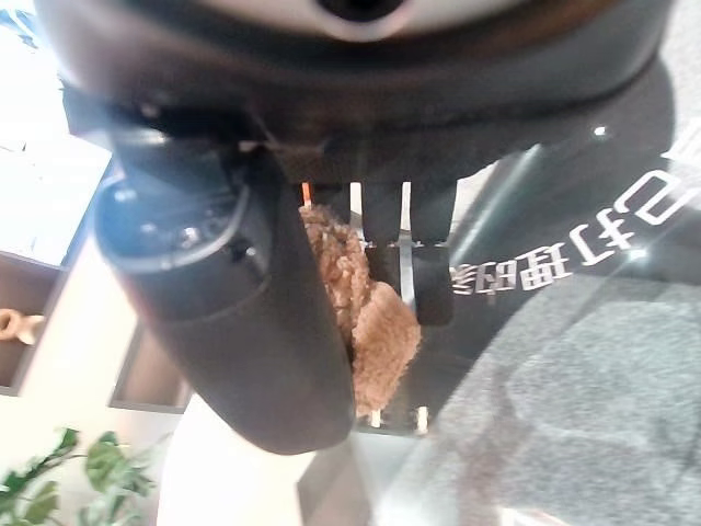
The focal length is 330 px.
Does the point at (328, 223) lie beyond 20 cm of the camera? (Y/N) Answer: N.
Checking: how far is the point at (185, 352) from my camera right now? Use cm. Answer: ~6.4 cm.
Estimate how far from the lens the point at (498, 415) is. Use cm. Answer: ~19.5 cm.
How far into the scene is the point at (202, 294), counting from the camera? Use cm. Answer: ~5.6 cm.
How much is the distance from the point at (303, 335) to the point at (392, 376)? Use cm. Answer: ~3.8 cm.
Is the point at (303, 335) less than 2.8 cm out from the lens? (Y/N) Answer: N.
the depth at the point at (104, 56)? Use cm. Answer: ~4.3 cm.
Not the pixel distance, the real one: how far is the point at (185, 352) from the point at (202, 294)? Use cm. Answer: ~1.6 cm.
